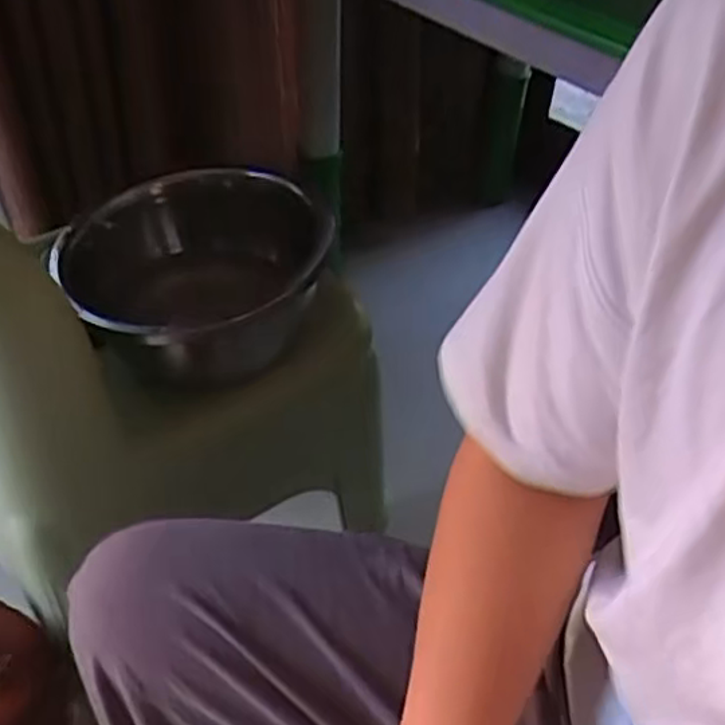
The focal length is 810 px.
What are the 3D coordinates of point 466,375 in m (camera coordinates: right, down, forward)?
(0.050, 0.006, 0.389)

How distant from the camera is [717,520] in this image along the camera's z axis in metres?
0.238

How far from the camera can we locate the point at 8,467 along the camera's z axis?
60.2cm

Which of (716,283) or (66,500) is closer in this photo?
(716,283)

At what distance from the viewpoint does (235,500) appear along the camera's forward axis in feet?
2.581

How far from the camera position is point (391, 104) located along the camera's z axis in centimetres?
124.4

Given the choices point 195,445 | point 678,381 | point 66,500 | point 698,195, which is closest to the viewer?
point 698,195

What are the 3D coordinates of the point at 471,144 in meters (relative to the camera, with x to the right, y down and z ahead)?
(0.195, -0.388, 1.453)

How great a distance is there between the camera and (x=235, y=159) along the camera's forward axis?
1452mm

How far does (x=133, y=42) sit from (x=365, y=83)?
1.042ft

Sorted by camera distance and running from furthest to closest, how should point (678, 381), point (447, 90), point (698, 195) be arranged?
point (447, 90) > point (678, 381) > point (698, 195)

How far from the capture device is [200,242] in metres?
0.776

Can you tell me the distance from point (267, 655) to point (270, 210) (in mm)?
437

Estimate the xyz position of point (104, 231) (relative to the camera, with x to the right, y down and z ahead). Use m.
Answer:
(-0.227, -0.115, 0.722)

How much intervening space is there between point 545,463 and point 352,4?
2.451 feet

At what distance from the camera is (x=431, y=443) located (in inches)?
58.13

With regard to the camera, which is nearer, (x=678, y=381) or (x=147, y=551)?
(x=678, y=381)

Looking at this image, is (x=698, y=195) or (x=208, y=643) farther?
(x=208, y=643)

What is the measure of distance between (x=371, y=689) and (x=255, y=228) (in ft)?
1.514

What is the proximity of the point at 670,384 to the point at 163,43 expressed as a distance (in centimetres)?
103.1

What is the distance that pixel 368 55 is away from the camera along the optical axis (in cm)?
109.1

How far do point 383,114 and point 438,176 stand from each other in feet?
0.828

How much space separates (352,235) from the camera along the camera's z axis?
152.4cm
